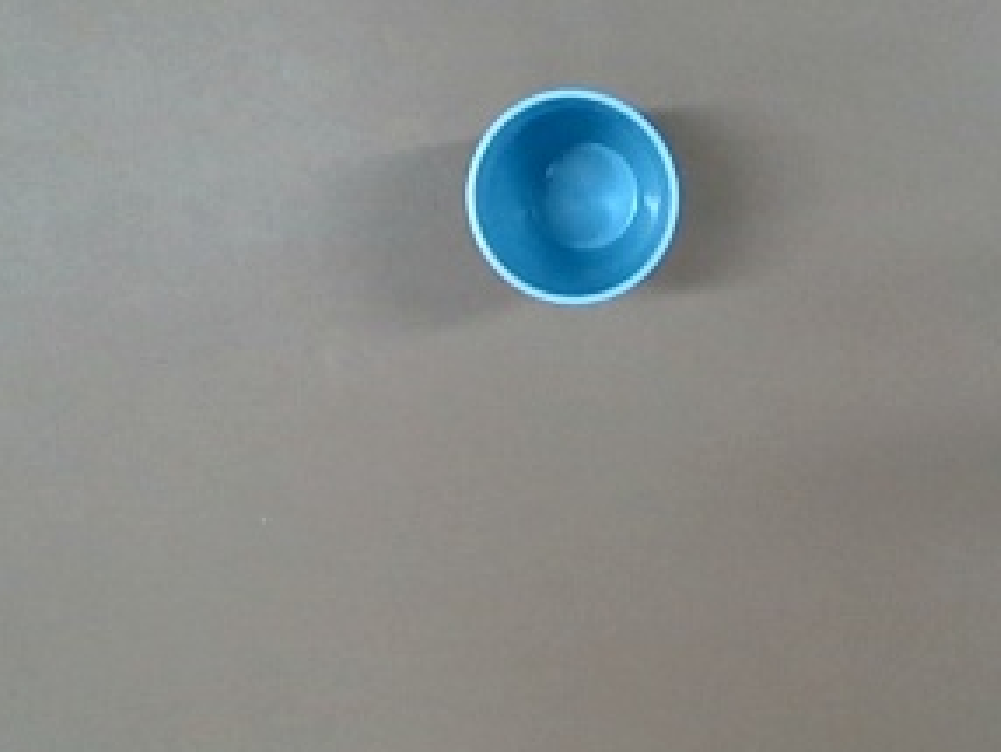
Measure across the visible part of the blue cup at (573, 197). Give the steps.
Real size ≈ 8.3 cm
Edge pixels: (467, 197), (677, 197)
Size in pixels = 677 - 467 = 210 px
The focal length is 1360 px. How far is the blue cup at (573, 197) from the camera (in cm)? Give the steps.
Depth = focal length × real size / size in pixels = 1360 × 8.3 / 210 = 53.8 cm
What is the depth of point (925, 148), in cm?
59.3
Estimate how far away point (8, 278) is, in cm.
59.9
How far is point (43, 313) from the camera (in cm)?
60.1
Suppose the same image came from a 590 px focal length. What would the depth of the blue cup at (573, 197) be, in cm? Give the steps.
Depth = focal length × real size / size in pixels = 590 × 8.3 / 210 = 23.3 cm
